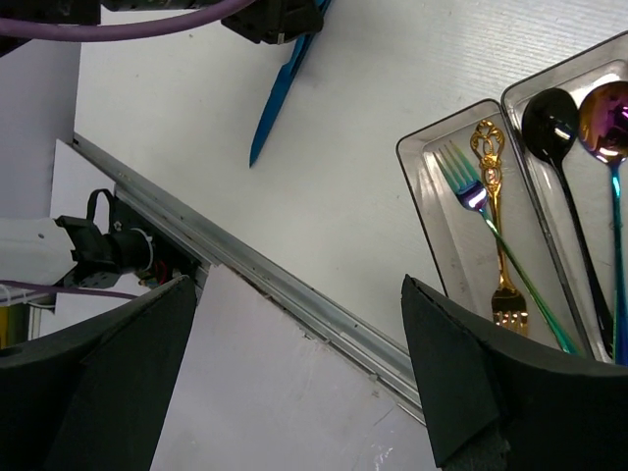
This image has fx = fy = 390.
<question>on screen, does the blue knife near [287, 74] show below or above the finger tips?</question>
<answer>Above</answer>
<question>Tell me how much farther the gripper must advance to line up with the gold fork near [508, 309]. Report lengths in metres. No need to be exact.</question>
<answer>0.08 metres</answer>
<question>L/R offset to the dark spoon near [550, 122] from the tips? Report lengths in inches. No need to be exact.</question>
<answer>Right by 7 inches</answer>
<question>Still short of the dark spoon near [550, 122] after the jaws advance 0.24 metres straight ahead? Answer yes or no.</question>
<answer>No</answer>
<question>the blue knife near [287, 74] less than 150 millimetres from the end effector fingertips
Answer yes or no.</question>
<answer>No</answer>
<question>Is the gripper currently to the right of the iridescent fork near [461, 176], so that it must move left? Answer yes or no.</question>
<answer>No</answer>
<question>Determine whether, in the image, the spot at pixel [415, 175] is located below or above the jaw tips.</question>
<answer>Above</answer>
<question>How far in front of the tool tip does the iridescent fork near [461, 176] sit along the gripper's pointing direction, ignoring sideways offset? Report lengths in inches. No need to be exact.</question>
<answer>7 inches</answer>
